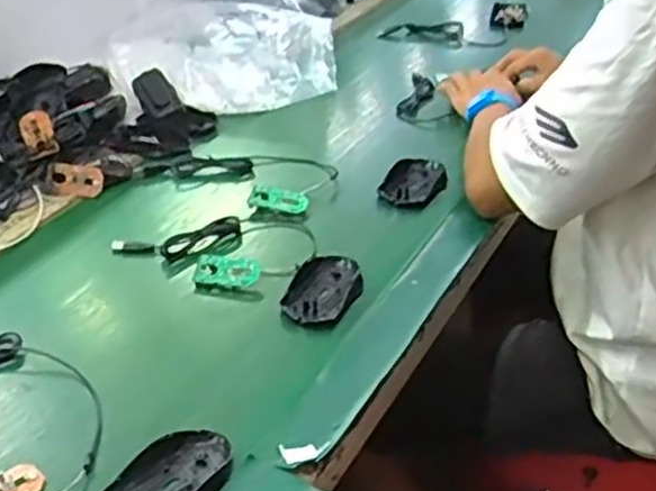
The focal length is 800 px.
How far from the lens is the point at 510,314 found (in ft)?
3.937

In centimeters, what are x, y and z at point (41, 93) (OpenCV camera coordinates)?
(-38.5, -20.0, 107.5)

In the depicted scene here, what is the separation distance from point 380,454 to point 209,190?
1.491ft

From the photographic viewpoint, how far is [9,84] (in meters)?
1.140

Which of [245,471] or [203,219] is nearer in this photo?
[245,471]

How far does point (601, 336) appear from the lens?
0.919 meters

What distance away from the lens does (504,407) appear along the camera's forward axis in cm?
105.3

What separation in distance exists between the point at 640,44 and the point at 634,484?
2.908ft

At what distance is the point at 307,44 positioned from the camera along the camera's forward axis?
1.218m

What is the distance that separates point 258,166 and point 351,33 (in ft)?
1.838

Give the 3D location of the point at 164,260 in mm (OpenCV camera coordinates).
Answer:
(-181, 18, 871)

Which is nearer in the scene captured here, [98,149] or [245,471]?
[245,471]

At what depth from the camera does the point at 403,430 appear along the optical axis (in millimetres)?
1141

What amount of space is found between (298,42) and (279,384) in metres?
0.641

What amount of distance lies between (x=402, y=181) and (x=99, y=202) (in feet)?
1.248

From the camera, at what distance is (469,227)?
3.072 ft

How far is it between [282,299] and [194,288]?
104mm

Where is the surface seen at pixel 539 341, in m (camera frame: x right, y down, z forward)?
(0.248, 0.115, 0.944)

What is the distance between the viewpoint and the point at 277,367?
2.530ft

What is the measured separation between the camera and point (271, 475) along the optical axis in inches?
23.95
